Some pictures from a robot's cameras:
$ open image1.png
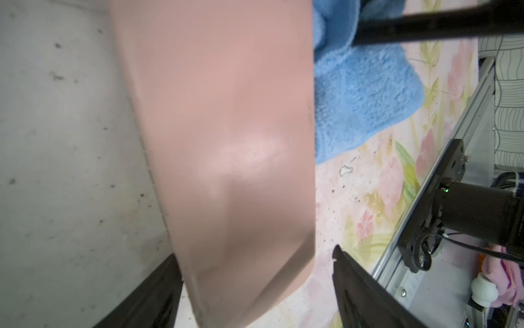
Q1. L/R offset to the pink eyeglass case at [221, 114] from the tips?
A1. From here, 1.3 cm left.

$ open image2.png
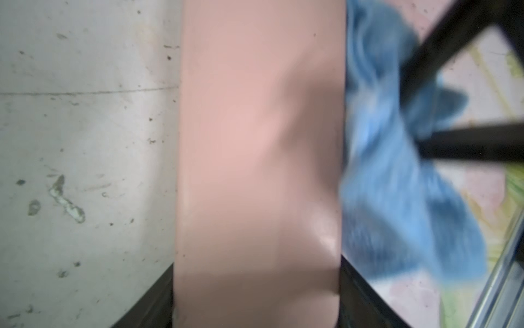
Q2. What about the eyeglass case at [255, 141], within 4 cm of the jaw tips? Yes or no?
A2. No

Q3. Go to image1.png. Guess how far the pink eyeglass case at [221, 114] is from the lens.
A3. Roughly 6.3 cm from the viewpoint.

